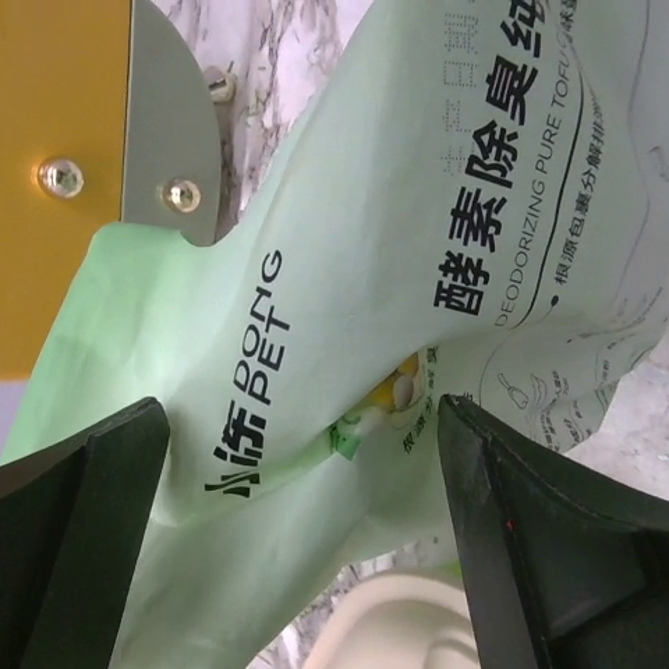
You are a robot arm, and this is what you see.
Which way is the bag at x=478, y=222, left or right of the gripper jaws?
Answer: right
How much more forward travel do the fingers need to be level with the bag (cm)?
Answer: 1.4
